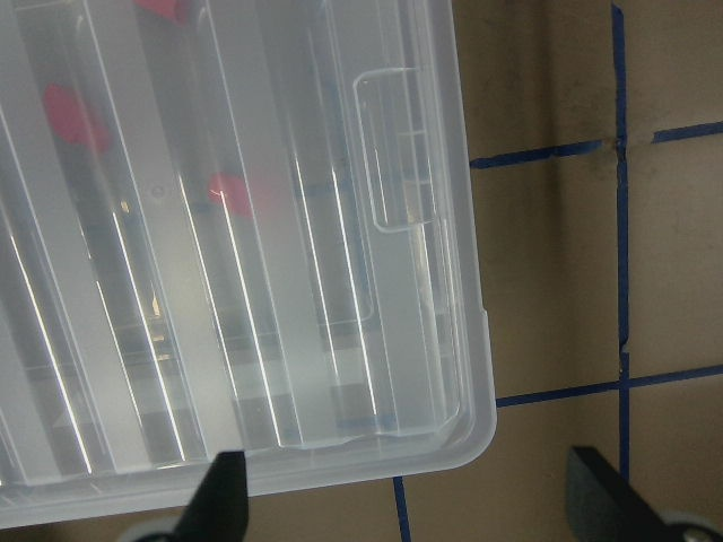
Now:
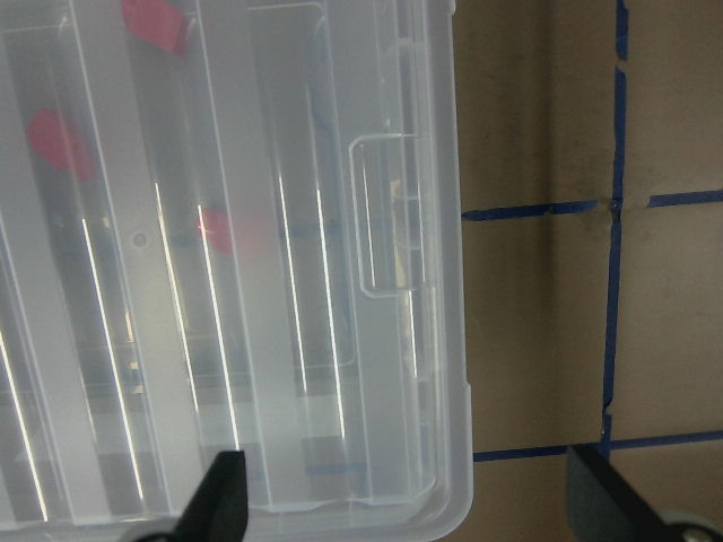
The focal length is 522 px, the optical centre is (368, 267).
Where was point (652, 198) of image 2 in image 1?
[656, 133]
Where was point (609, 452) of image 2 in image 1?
[628, 389]
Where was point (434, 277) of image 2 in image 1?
[444, 210]
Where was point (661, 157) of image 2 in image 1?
[663, 91]
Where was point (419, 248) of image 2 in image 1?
[428, 182]
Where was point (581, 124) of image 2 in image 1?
[581, 64]
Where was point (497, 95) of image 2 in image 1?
[496, 40]
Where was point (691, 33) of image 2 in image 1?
out of view
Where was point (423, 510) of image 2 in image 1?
[448, 440]
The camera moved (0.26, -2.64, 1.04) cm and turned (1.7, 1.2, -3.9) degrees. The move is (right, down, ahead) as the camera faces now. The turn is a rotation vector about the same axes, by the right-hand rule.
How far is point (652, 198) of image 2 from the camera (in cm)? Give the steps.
Match in image 1: (656, 133)
Lens distortion: small
Corrected for the turn = (656, 133) rotated by (-1.7, -1.2, 3.9) degrees = (648, 170)
Disparity in y = 170 − 198 = -28 px
Pixels from centre = 170 − 267 = -97 px
Depth = (focal length × move down − pixels from centre × move ahead) ÷ disparity = (522 × (-2.64) − (-97) × 1.04) ÷ (-28) = (-1378.08 − (-100.88)) ÷ (-28) = -1277.2 ÷ (-28) = 45.6 cm
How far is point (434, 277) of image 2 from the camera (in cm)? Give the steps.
Match in image 1: (444, 210)
Lens distortion: small
Corrected for the turn = (444, 210) rotated by (-1.7, -1.2, 3.9) degrees = (436, 231)
Disparity in y = 231 − 277 = -46 px
Pixels from centre = 231 − 267 = -36 px
Depth = (focal length × move down − pixels from centre × move ahead) ÷ disparity = (522 × (-2.64) − (-36) × 1.04) ÷ (-46) = (-1378.08 − (-37.44)) ÷ (-46) = -1340.64 ÷ (-46) = 29.1 cm
